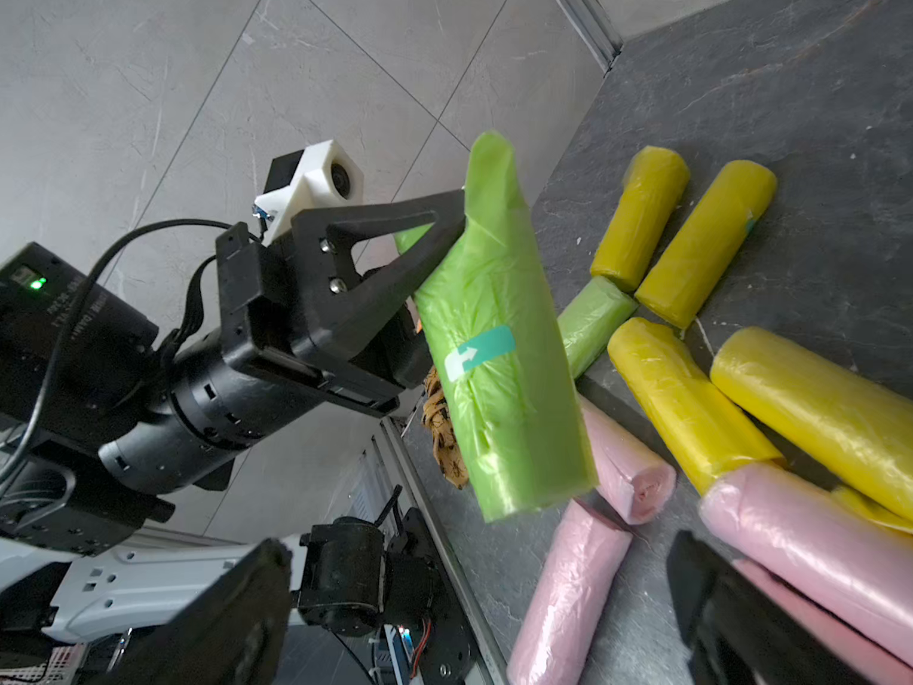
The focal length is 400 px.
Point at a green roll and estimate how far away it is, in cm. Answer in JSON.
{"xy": [483, 300], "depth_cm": 14.5}
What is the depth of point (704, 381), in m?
0.292
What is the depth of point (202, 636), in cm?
7.0
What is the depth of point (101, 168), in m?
0.471
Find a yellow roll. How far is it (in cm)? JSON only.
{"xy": [683, 277], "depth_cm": 33.4}
